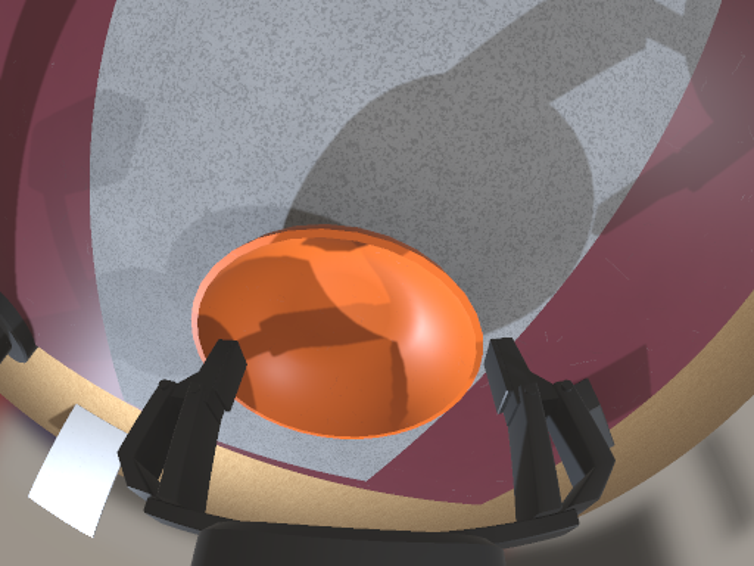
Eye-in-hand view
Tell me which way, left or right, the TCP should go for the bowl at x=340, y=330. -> left
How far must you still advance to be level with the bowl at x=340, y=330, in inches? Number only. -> 1.4
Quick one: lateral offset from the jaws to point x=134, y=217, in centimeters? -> left by 12.0
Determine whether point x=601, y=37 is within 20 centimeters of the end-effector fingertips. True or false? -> True.
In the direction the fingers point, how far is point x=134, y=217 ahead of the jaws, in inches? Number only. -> 1.5
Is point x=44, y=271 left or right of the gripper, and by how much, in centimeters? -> left by 24.2
